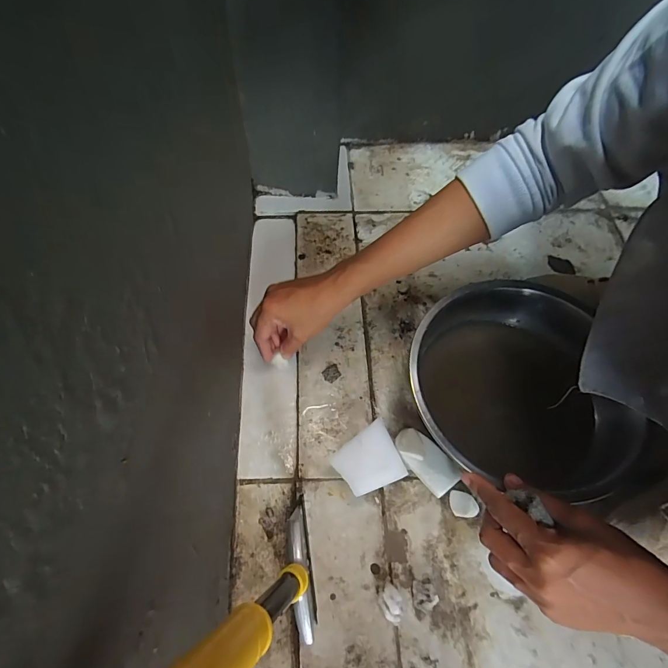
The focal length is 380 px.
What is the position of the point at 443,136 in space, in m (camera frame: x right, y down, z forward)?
(0.183, -0.331, 0.684)

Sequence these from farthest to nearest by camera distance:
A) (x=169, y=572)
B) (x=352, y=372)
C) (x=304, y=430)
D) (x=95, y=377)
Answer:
1. (x=352, y=372)
2. (x=304, y=430)
3. (x=169, y=572)
4. (x=95, y=377)

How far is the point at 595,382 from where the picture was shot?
330mm

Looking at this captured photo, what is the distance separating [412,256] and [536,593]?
0.976 feet

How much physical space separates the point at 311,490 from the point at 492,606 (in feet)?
0.662

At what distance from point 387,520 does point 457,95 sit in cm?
63.1

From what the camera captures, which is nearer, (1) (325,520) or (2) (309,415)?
(1) (325,520)

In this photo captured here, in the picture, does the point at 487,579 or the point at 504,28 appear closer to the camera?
the point at 487,579

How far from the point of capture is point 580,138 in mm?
307

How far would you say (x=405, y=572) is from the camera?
36.2 centimetres

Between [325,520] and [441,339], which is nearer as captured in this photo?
[325,520]

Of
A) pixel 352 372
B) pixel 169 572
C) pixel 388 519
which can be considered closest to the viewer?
pixel 169 572

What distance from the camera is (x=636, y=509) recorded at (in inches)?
14.75

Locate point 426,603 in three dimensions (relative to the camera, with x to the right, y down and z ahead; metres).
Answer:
(0.086, 0.255, 0.344)

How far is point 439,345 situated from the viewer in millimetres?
489

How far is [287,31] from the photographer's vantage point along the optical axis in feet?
1.464

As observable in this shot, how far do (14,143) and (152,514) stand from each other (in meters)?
0.506

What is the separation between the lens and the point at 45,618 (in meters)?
0.105

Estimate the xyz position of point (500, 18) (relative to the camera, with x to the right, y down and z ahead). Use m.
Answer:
(0.221, -0.422, 0.560)

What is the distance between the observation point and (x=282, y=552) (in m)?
0.374

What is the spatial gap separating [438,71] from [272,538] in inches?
26.50

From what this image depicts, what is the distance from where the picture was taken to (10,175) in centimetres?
46.8

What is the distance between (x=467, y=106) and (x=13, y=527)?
75.4 centimetres
